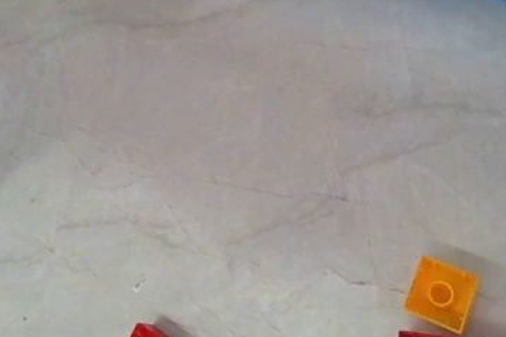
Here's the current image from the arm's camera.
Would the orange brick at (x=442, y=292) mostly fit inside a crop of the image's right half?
yes

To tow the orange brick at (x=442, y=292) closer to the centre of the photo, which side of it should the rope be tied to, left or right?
left

